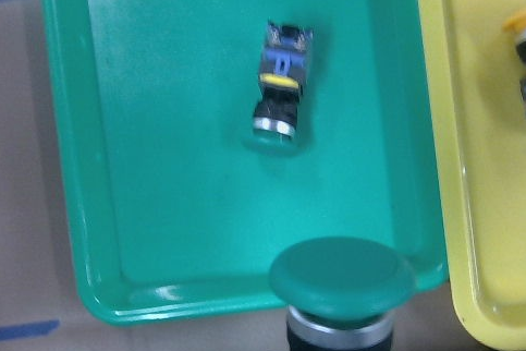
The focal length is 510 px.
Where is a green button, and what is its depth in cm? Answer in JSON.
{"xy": [342, 279], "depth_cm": 13.7}
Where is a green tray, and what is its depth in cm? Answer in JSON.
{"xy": [182, 215], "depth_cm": 35.4}
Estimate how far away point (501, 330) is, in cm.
31.6
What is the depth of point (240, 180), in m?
0.352
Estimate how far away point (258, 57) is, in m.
0.350
